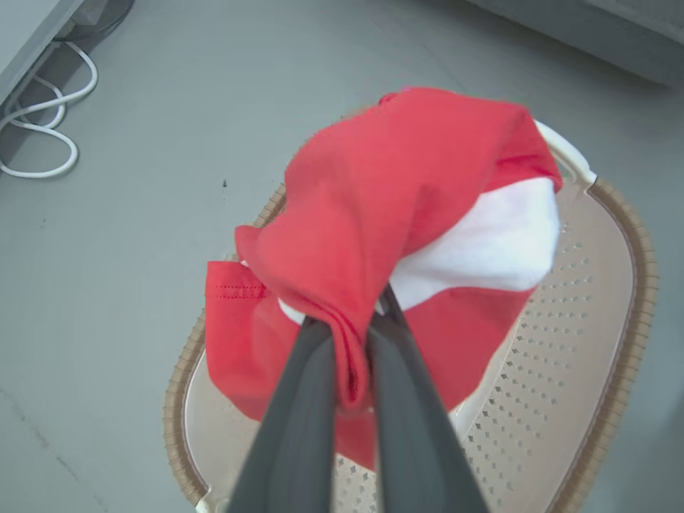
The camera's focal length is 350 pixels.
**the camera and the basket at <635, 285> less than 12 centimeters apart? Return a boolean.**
false

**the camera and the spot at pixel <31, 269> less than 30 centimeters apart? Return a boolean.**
false

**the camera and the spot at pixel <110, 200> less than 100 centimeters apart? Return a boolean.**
true

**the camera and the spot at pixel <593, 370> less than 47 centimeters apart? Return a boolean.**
true

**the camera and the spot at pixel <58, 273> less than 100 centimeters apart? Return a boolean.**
true

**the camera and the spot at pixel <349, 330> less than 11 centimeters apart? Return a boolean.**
true

